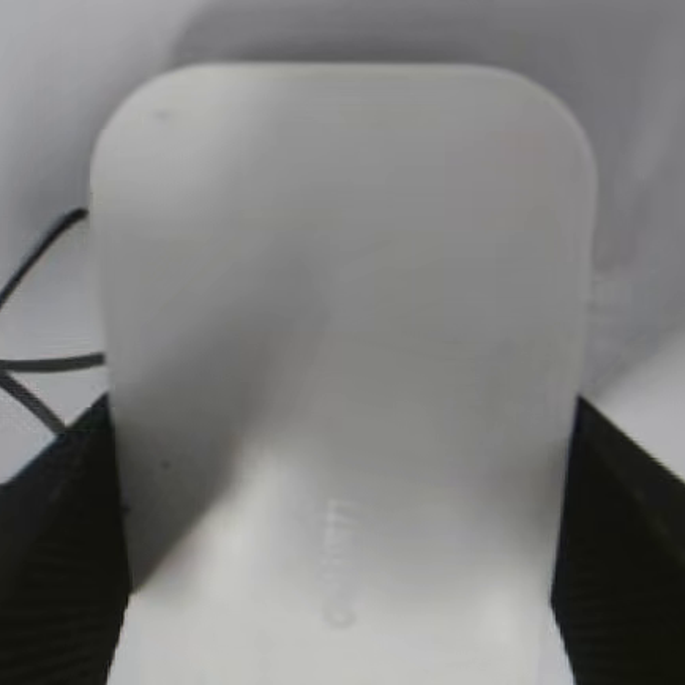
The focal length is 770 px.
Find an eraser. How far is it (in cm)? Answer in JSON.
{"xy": [343, 340], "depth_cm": 10.0}
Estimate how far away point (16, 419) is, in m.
0.148
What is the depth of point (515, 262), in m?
0.098
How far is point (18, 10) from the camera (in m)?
0.122
